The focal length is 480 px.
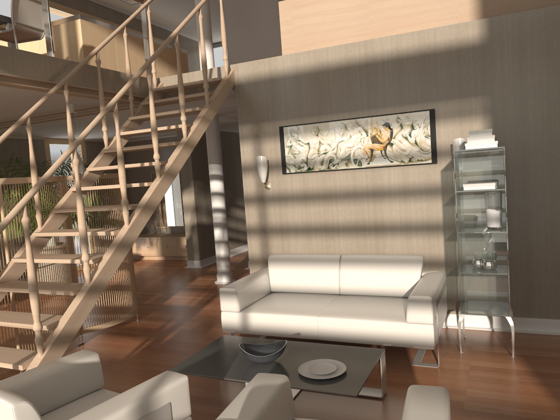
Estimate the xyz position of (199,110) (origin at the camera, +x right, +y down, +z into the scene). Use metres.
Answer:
(-0.78, -0.96, 4.67)

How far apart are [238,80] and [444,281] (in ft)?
9.44

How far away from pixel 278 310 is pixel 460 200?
1.79m

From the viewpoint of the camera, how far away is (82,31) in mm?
5965

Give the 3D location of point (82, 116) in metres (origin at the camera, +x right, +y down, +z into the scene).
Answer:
(-2.46, -1.17, 6.04)

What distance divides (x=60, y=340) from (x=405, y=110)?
133 inches

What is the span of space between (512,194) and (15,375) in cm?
387

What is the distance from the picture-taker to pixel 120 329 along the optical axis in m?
5.12

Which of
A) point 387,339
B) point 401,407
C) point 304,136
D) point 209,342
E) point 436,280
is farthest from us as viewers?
point 304,136

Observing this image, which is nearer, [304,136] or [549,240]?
[549,240]

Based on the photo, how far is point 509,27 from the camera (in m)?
4.04

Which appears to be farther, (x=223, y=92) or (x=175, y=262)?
(x=175, y=262)

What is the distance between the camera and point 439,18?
443 centimetres

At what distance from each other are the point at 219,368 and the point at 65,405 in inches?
37.0

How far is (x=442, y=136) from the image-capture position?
4344mm

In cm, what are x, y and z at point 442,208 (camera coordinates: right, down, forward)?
(148, -2, 440)

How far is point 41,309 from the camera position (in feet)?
20.3

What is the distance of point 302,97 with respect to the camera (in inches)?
191

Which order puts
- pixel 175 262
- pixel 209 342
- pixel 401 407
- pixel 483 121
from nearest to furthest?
pixel 401 407 < pixel 483 121 < pixel 209 342 < pixel 175 262

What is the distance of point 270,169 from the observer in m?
5.08

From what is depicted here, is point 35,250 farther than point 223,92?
No

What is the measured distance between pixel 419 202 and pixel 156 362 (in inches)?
108

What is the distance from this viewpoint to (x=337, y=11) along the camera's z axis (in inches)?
190
